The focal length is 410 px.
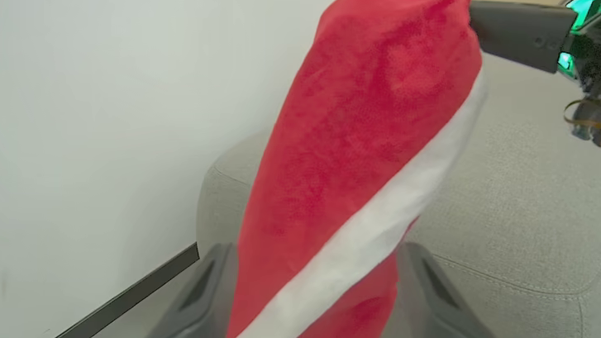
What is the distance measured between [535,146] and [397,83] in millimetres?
450

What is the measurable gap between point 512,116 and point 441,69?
51.4 cm

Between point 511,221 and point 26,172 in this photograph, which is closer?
point 511,221

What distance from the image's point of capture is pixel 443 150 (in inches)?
6.54

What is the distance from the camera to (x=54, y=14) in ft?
1.81

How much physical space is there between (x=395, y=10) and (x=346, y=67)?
0.107ft

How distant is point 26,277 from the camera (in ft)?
2.01

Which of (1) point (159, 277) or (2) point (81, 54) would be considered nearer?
(2) point (81, 54)

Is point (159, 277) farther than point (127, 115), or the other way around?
point (159, 277)

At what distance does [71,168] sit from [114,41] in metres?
0.20

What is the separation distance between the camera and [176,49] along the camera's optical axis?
0.71 metres

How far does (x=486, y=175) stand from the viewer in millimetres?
468

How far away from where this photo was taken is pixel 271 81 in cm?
93.1

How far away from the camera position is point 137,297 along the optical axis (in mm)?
798

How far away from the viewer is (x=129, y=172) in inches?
28.05

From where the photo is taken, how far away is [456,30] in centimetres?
16.8

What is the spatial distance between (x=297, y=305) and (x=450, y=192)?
0.32m

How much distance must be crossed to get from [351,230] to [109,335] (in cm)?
72.4

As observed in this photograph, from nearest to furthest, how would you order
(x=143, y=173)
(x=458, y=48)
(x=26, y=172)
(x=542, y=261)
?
(x=458, y=48), (x=542, y=261), (x=26, y=172), (x=143, y=173)

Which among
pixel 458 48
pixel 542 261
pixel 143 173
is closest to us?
pixel 458 48

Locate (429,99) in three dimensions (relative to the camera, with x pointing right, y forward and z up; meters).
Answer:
(0.054, 0.167, 0.029)

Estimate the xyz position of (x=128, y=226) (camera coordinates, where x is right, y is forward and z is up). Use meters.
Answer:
(-0.312, 0.743, -0.107)

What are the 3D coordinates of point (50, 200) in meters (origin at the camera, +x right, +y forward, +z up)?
(-0.372, 0.615, -0.048)
